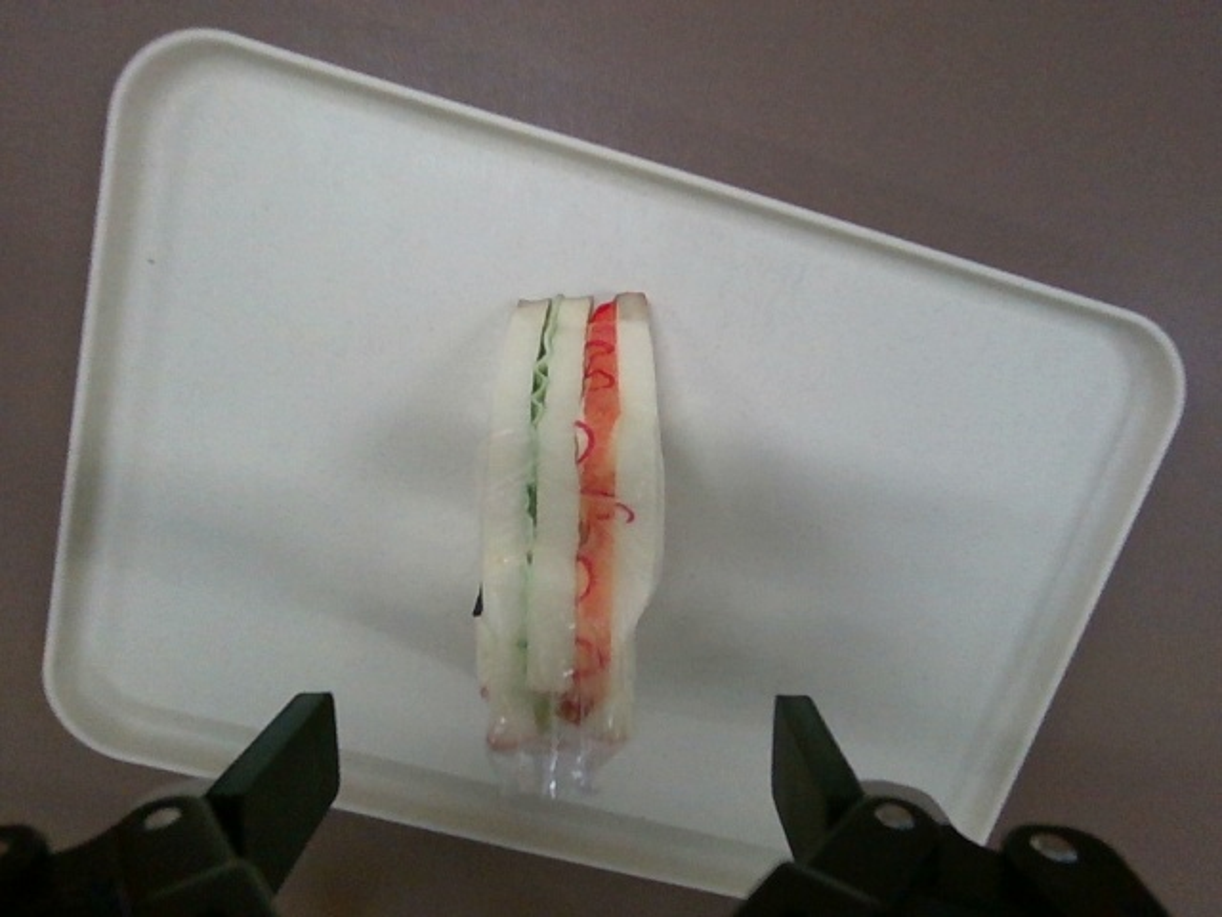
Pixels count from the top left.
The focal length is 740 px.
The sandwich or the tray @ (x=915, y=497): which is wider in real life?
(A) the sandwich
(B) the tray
B
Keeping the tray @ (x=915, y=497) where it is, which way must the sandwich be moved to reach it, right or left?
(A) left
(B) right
B
